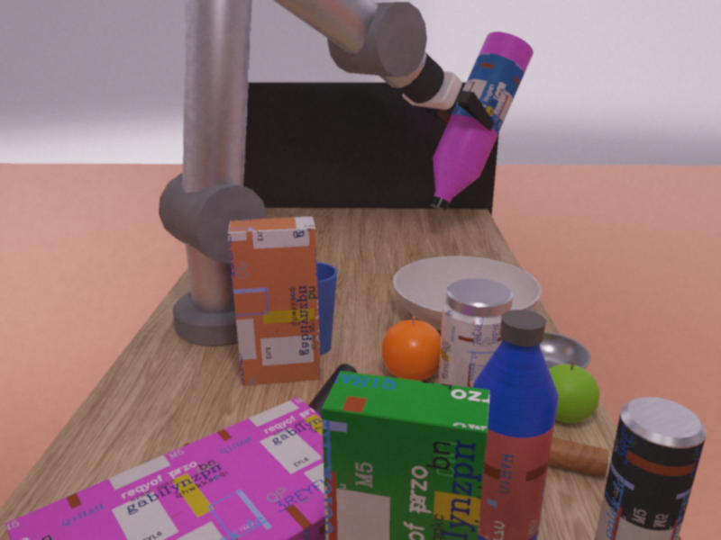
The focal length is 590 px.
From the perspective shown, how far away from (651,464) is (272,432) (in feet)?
0.968

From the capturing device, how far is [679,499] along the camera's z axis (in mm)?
397

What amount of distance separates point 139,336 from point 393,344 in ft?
1.155

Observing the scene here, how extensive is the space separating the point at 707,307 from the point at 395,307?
2.178m

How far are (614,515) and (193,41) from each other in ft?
2.018

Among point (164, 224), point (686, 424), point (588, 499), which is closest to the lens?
point (686, 424)

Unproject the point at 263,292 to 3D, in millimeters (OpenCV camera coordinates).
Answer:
(-104, 25, 632)

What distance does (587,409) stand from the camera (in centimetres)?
58.4

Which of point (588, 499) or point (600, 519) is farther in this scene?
point (588, 499)

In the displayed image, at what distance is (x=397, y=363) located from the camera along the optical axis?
65.2cm

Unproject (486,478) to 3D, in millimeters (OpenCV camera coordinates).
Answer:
(93, 154, 436)

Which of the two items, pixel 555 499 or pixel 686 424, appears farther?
pixel 555 499

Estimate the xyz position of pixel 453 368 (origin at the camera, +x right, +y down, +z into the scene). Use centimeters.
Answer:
(9.7, 10.3, 61.6)

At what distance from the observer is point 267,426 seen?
1.711 feet

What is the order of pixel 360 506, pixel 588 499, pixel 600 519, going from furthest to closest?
1. pixel 588 499
2. pixel 600 519
3. pixel 360 506

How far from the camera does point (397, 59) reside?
808mm

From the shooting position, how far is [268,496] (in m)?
0.444

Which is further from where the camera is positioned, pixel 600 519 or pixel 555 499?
pixel 555 499

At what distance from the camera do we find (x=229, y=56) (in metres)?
0.665

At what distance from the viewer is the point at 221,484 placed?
0.455 m

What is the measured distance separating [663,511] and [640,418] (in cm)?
6.5

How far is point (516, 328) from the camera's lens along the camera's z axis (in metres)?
0.398

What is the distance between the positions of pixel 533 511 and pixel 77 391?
185.3 cm
